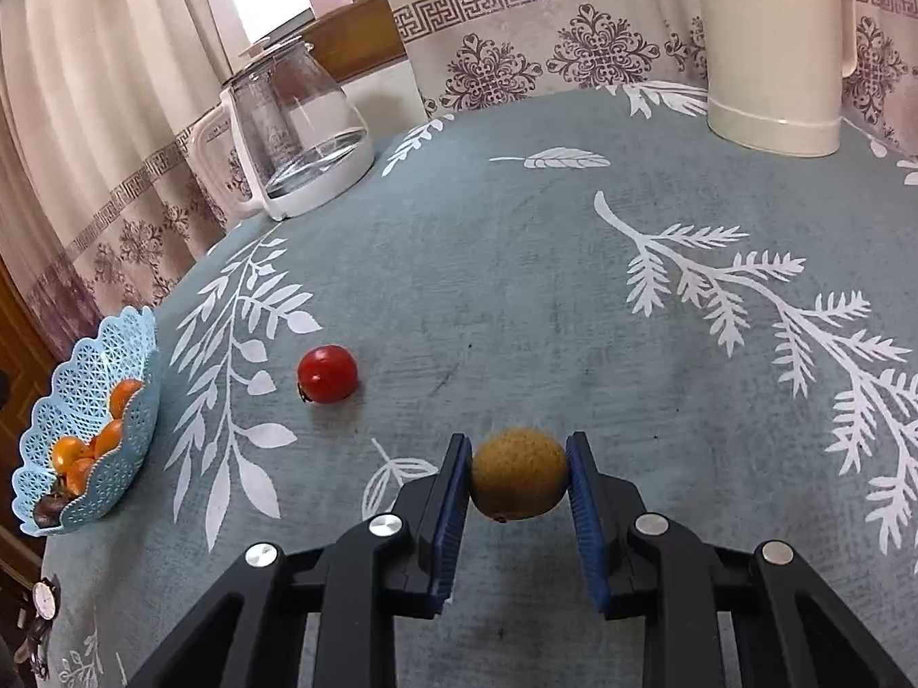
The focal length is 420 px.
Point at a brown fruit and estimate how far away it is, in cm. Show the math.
Location: (520, 471)
Endpoints: (512, 429), (524, 518)
Size in the image = √((524 − 512)² + (518 − 429)²) = 90 px
Actual size ≈ 2.4 cm
Distance = focal length × actual size ÷ size in the image = 420 × 2.4 ÷ 90 = 11.2 cm
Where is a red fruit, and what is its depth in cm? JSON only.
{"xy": [326, 370], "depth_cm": 18.2}
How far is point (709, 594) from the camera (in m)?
0.06
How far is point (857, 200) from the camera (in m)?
0.20
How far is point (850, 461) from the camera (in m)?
0.11
